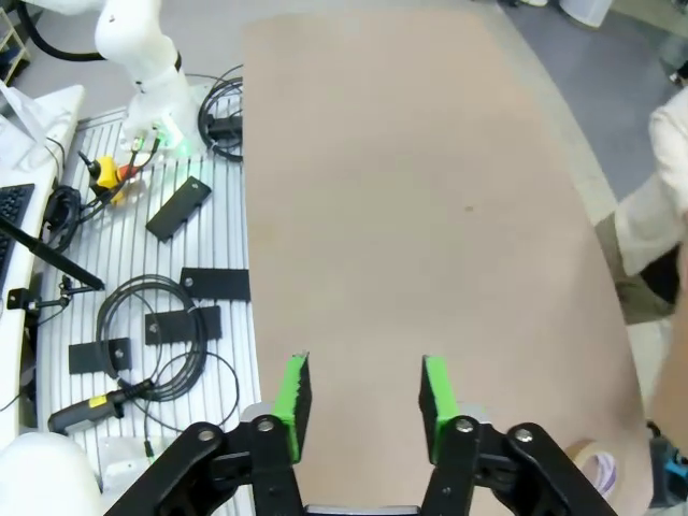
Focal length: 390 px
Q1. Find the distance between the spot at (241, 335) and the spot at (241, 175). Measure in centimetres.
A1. 33.9 cm.

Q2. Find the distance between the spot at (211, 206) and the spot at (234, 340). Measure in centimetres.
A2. 28.3 cm.

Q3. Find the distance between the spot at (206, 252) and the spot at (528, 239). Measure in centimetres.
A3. 58.2 cm.

